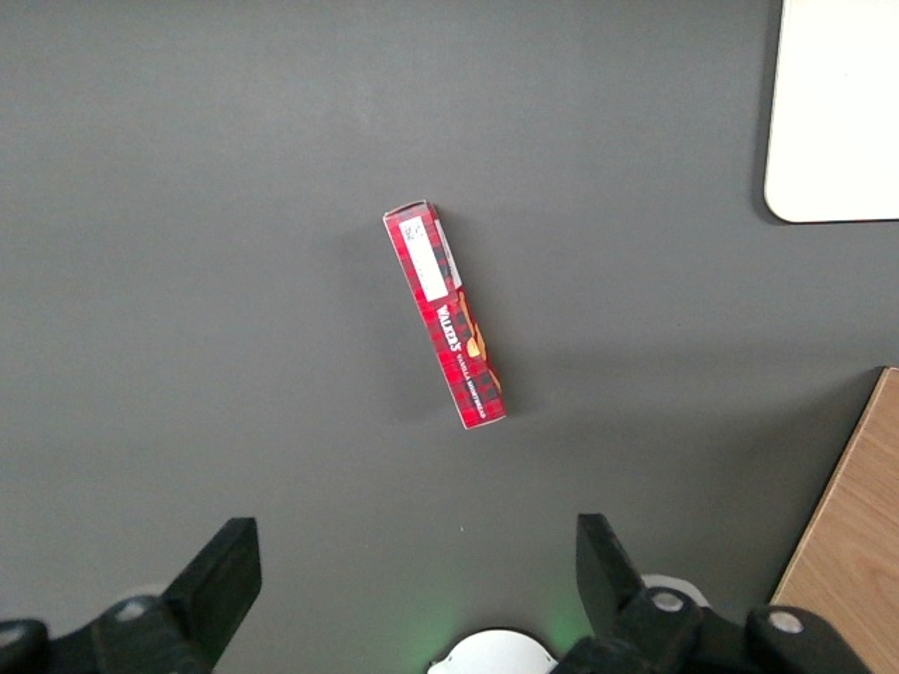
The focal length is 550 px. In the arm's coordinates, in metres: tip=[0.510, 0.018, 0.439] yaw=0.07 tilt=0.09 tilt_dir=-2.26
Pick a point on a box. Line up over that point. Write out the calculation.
Box: at (444, 315)
Spot straight below the gripper: (461, 316)
Error right in the picture ~ -0.016 m
Error up in the picture ~ 0.001 m
Picture right, in the arm's axes = (cos(yaw), sin(yaw)) = (cos(0.07), sin(0.07)) = (0.998, 0.070)
Picture up, in the arm's axes = (-sin(yaw), cos(yaw)) = (-0.070, 0.998)
Move = error right * picture right + error up * picture up = -0.016 * (0.998, 0.070) + 0.001 * (-0.070, 0.998) = (-0.016, 0.000) m
Goal = tip + move = (0.510, 0.018) + (-0.016, 0.000) = (0.494, 0.018) m
Length of the move = sqrt((-0.016)**2 + 0.000**2) = 0.016 m
Lined up before the move (within 0.02 m)? 0.016 < 0.02, so yes
